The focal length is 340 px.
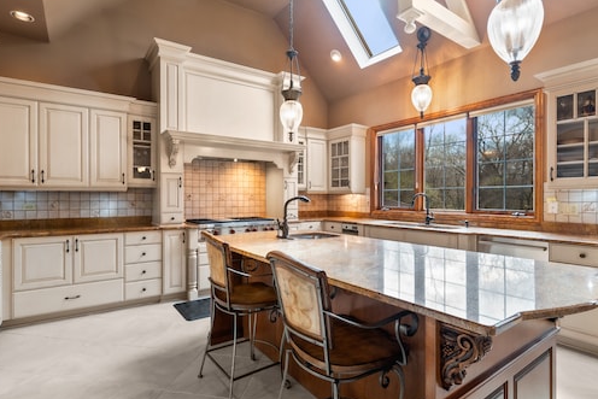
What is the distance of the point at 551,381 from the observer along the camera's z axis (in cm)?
171

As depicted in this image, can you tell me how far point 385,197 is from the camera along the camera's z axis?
17.6 ft

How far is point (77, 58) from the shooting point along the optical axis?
3.90m

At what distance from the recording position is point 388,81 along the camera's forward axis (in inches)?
199

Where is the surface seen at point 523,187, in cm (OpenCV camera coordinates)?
(243, -13, 373)

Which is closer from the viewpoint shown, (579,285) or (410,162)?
(579,285)

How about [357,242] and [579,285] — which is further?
[357,242]

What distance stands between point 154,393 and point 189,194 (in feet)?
9.36

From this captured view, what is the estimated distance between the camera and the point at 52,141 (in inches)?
136

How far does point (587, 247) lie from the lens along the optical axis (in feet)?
8.87

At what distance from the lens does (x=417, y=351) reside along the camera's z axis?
140cm

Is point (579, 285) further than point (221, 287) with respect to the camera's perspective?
No

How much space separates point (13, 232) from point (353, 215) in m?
4.45

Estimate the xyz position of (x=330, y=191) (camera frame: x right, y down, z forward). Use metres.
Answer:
(0.53, -0.14, 5.74)

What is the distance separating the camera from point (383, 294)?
4.02ft

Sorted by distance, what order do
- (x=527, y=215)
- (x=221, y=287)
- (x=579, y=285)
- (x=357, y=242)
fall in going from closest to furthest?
(x=579, y=285), (x=221, y=287), (x=357, y=242), (x=527, y=215)

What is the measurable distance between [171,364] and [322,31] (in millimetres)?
4883

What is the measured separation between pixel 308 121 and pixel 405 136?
1.77 metres

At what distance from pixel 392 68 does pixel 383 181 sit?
1673mm

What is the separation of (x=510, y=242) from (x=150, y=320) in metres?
3.53

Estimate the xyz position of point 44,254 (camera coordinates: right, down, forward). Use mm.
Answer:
(-2438, 529, 3191)

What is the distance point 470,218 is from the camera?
13.5 ft

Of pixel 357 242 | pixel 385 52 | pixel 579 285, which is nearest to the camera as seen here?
pixel 579 285
